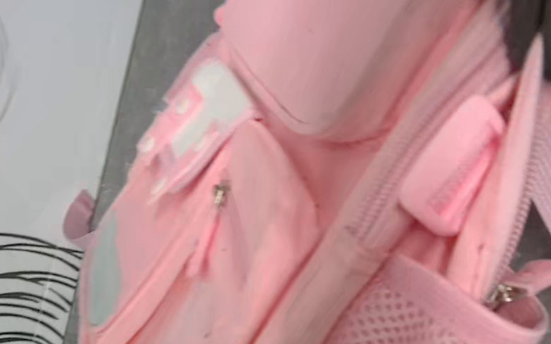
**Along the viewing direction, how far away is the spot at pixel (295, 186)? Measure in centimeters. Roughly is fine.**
18 centimeters

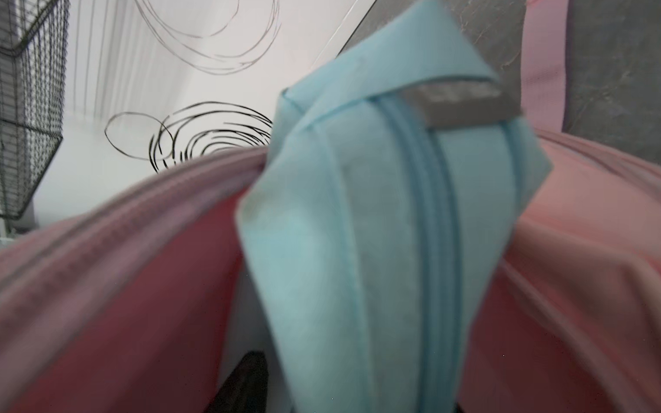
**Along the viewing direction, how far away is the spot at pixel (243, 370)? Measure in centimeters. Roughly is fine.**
8 centimeters

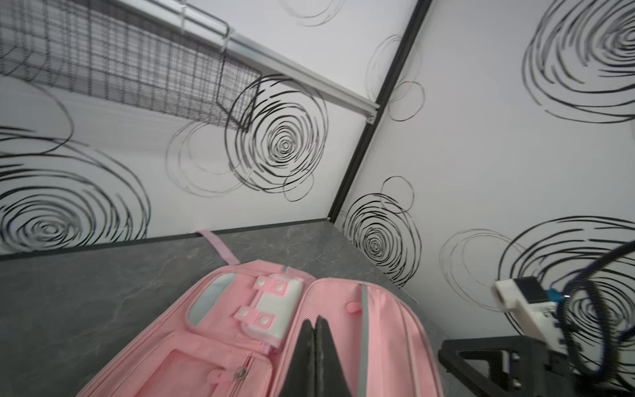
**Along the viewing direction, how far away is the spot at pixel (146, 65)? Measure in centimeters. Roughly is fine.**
37 centimeters

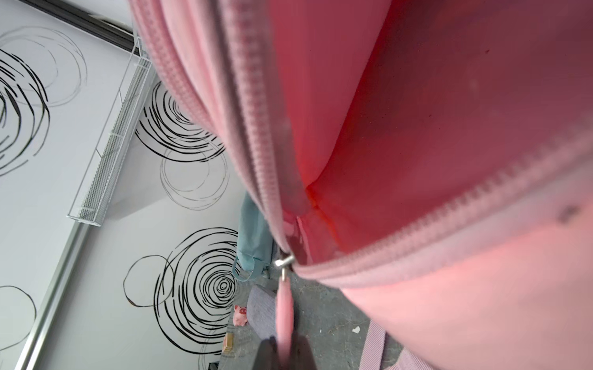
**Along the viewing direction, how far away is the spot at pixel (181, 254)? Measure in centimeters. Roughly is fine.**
69 centimeters

